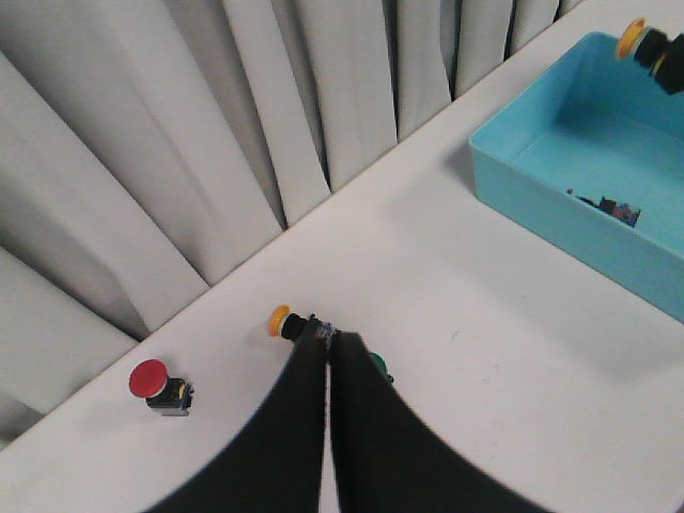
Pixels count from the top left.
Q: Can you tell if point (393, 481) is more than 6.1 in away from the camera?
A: no
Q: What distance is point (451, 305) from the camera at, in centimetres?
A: Looks like 58.1 cm.
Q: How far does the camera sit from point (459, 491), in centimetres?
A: Roughly 6.1 cm.
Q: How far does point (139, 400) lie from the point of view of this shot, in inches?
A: I'd estimate 23.2 in.
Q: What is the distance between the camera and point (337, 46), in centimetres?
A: That's 53.2 cm.
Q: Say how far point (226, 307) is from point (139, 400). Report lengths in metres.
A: About 0.137 m apart.
